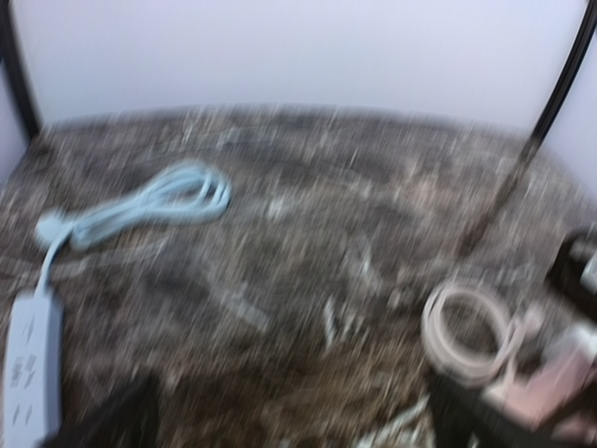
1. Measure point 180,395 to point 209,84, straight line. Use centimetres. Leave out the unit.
46.9
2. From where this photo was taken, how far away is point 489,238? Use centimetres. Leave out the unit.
36.1
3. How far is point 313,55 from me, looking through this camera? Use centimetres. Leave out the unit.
48.9
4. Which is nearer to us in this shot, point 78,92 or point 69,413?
point 69,413
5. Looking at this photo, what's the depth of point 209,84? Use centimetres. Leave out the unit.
49.7
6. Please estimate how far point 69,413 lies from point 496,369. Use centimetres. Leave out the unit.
36.4
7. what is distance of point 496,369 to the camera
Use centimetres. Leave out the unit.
23.1
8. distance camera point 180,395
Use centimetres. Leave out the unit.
20.8
